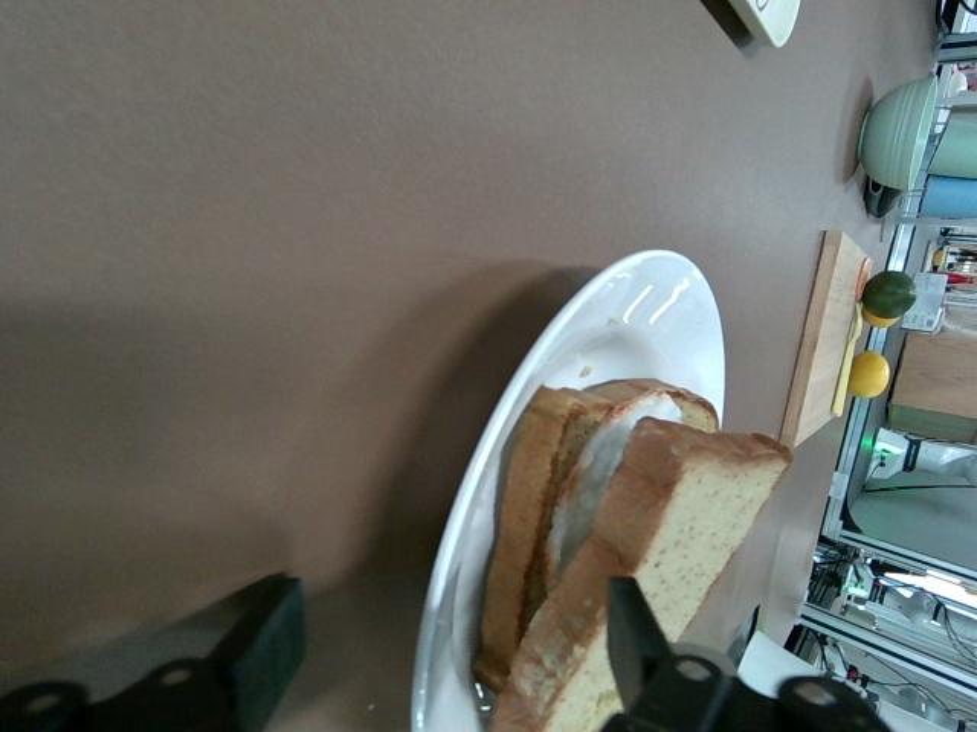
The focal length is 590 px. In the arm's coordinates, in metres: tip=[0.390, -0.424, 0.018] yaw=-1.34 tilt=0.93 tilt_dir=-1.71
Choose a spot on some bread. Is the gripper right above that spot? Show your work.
Bread: at (687, 494)
Where the gripper would land: (409, 568)
Gap right in the image ~ 0.050 m
Gap up in the image ~ 0.024 m
Image right, in the arm's axes = (cos(yaw), sin(yaw)) = (cos(-1.34), sin(-1.34)) = (0.229, -0.973)
Image up, in the arm's axes = (-sin(yaw), cos(yaw)) = (0.973, 0.229)
Move = gap right * image right + gap up * image up = 0.050 * (0.229, -0.973) + 0.024 * (0.973, 0.229) = (0.035, -0.043) m
New position = tip + move = (0.390, -0.424) + (0.035, -0.043) = (0.425, -0.467) m
Length of the move = sqrt(0.035**2 + (-0.043)**2) = 0.055 m
Lined up (within 0.02 m)? 0.055 >= 0.02, so no
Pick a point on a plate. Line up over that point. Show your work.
Plate: at (643, 319)
Where the gripper would land: (409, 568)
Gap right in the image ~ 0.105 m
Gap up in the image ~ 0.054 m
Image right, in the arm's axes = (cos(yaw), sin(yaw)) = (cos(-1.34), sin(-1.34)) = (0.229, -0.973)
Image up, in the arm's axes = (-sin(yaw), cos(yaw)) = (0.973, 0.229)
Move = gap right * image right + gap up * image up = 0.105 * (0.229, -0.973) + 0.054 * (0.973, 0.229) = (0.077, -0.090) m
New position = tip + move = (0.390, -0.424) + (0.077, -0.090) = (0.467, -0.514) m
Length of the move = sqrt(0.077**2 + (-0.090)**2) = 0.118 m
Lined up before moving (within 0.02 m)? 0.118 >= 0.02, so no
